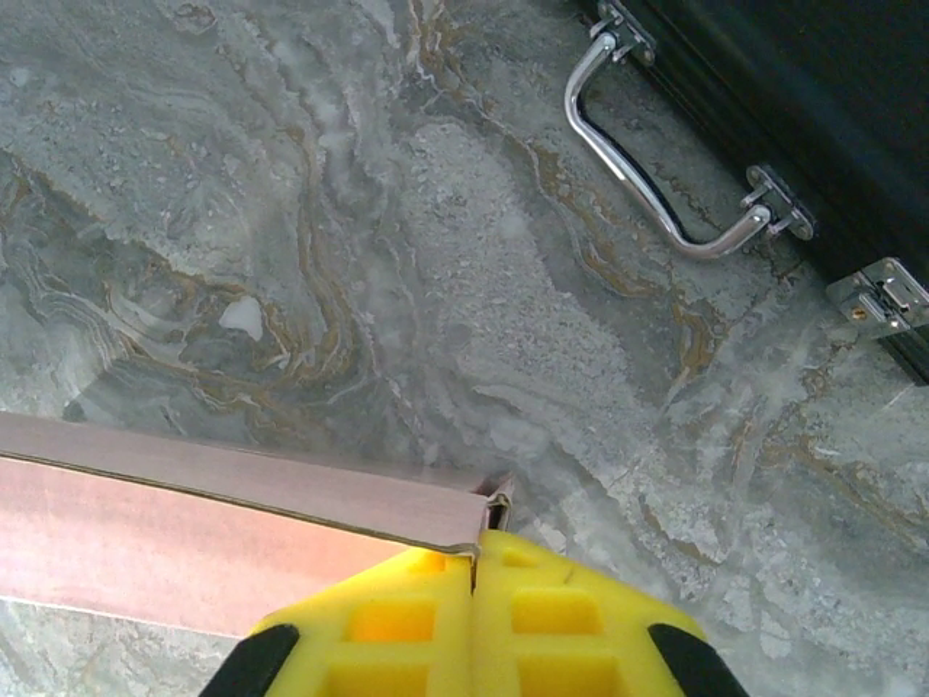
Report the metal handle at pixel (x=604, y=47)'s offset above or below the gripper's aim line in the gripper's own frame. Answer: Up by 8.6 cm.
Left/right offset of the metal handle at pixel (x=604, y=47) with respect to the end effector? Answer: Right by 5.7 cm.
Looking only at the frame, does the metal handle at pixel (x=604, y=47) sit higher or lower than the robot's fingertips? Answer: Higher.
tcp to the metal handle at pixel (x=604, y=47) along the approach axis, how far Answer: 19.4 cm.
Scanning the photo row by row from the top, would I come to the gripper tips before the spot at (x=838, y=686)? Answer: Yes.
